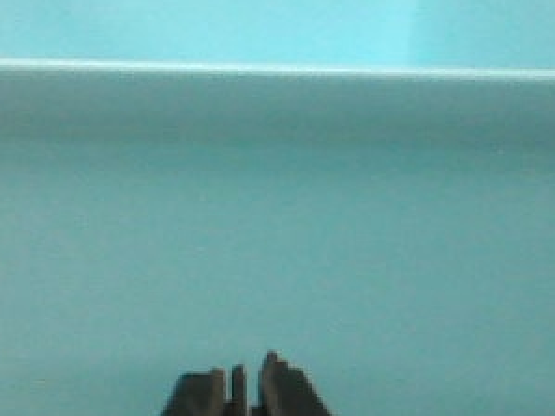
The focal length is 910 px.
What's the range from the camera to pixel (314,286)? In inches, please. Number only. 7.6
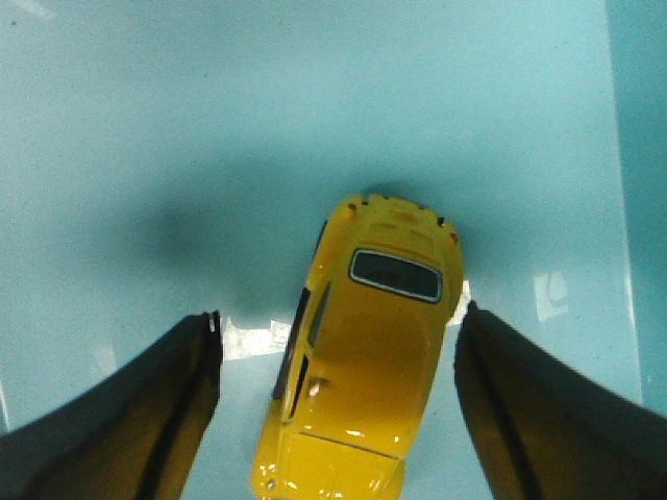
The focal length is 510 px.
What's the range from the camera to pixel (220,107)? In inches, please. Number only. 6.9
